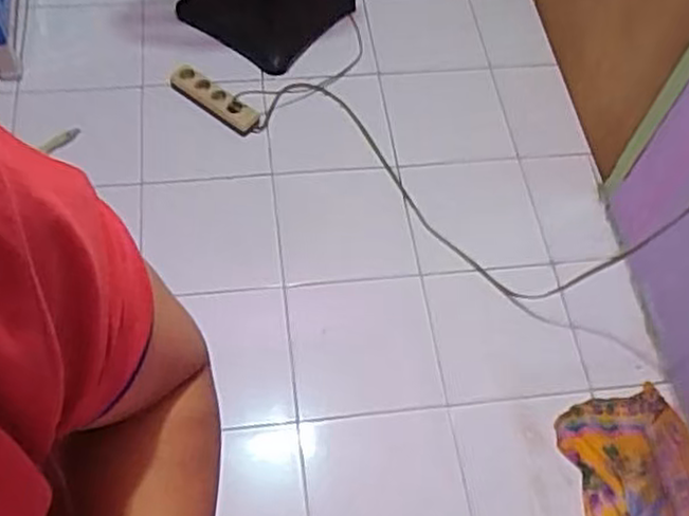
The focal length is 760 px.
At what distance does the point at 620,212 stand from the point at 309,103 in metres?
0.794

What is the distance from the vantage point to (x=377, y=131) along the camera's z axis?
184.2cm

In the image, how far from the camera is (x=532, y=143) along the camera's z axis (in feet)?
6.191

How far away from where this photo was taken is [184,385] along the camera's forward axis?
41.1 cm

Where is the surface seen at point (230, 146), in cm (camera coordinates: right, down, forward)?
(-28.5, -27.9, 189.0)

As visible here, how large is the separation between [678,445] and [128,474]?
53.36 inches

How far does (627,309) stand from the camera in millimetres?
1605

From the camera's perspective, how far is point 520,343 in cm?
156.7

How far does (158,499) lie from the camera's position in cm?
38.0

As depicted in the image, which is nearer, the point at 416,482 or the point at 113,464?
the point at 113,464

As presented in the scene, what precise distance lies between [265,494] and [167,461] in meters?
1.087

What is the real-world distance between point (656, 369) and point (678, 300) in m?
0.159

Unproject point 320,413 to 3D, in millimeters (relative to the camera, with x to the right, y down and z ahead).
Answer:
(-48, 307, 1502)

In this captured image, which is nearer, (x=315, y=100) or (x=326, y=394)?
(x=326, y=394)

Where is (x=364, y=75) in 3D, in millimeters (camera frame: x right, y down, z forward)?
(51, -464, 1919)

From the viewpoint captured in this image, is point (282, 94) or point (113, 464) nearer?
point (113, 464)

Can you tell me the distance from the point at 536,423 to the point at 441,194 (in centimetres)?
56.4

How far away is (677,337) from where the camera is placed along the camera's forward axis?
5.033ft

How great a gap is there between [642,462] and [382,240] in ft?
2.242

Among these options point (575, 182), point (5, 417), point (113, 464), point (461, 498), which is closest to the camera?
point (5, 417)

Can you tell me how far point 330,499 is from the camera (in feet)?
4.678

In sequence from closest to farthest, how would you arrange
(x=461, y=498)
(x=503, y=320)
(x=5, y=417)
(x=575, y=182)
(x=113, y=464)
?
(x=5, y=417) < (x=113, y=464) < (x=461, y=498) < (x=503, y=320) < (x=575, y=182)

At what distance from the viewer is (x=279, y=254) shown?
1672mm
